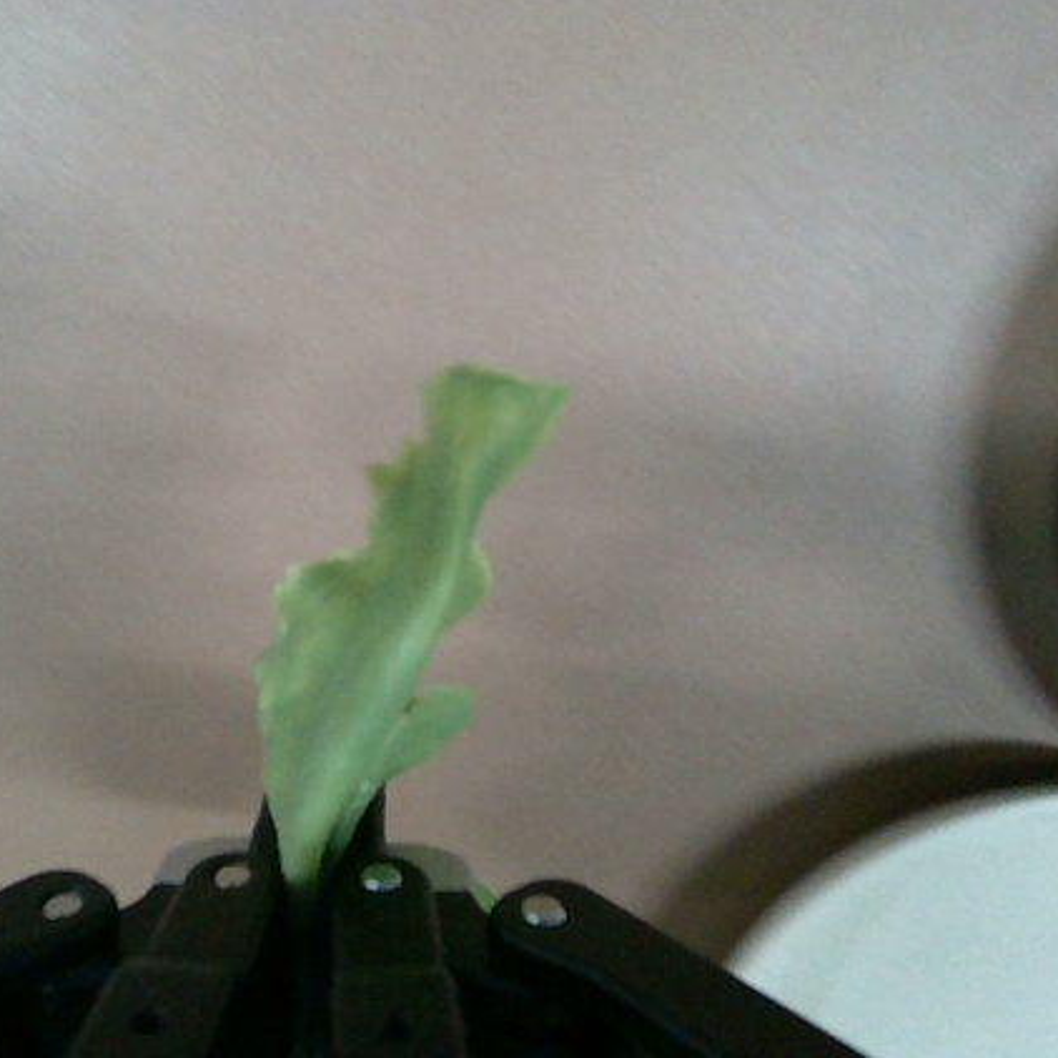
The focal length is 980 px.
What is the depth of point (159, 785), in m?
0.26
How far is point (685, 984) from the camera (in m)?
0.10
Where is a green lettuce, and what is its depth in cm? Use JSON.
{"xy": [364, 618], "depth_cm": 13.0}
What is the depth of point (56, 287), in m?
0.23
